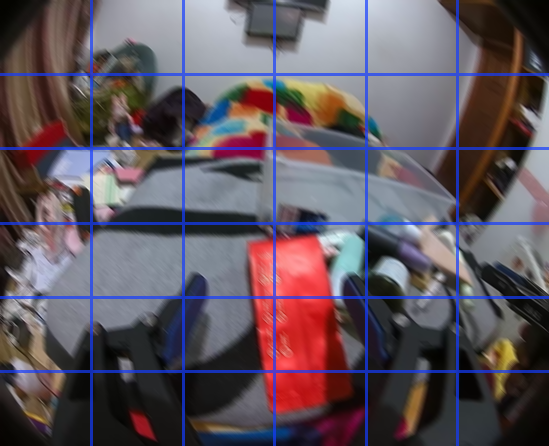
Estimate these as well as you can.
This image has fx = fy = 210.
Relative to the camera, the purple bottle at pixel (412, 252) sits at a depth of 172 millimetres.
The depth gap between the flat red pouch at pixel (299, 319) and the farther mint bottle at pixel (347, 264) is 40 millimetres.
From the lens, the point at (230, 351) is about 115 millimetres away.
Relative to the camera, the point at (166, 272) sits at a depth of 151 millimetres.
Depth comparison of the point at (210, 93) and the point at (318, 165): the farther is the point at (210, 93).
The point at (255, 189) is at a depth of 270 millimetres.
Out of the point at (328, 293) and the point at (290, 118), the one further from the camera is the point at (290, 118).
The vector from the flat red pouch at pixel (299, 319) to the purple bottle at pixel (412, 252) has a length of 130 millimetres.
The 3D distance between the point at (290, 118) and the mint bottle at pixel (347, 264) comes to 756 millimetres.
